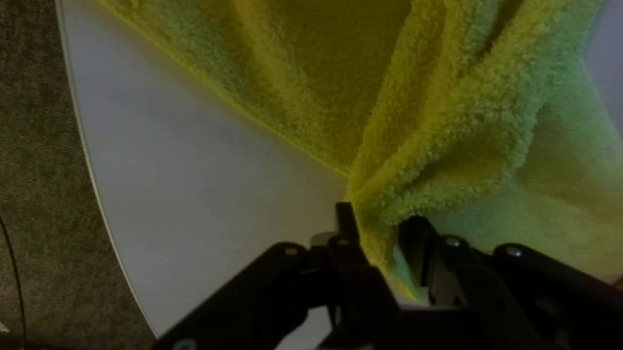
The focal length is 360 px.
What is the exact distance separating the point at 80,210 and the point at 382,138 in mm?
1202

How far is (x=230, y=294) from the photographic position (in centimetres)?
9.8

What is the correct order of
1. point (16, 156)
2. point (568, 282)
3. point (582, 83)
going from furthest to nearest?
point (16, 156), point (582, 83), point (568, 282)

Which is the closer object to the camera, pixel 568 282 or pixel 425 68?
pixel 568 282

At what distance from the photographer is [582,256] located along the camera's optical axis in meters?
0.228

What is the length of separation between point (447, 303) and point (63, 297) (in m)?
1.532

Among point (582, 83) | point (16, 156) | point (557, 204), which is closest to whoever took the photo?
point (582, 83)

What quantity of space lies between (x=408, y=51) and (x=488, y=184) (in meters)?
0.068

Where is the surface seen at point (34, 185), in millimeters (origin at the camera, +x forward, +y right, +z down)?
(1043, -811, 25)

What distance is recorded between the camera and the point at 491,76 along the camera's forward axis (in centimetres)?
13.8

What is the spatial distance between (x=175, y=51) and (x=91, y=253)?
1.281m

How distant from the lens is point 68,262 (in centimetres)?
119.4

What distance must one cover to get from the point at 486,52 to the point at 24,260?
1482 mm

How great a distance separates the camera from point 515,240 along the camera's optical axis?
217 mm

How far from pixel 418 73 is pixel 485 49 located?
0.088 ft

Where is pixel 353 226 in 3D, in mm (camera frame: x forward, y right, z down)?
(143, 16, 20)

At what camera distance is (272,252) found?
12.0 centimetres

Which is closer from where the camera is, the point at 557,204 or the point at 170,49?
the point at 170,49

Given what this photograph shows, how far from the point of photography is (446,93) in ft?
0.487

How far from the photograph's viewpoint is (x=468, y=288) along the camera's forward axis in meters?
0.095

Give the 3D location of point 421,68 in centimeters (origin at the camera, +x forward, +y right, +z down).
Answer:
(15.4, 4.7, -4.7)

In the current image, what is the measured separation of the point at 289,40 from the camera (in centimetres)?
15.3

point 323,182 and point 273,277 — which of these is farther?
point 323,182
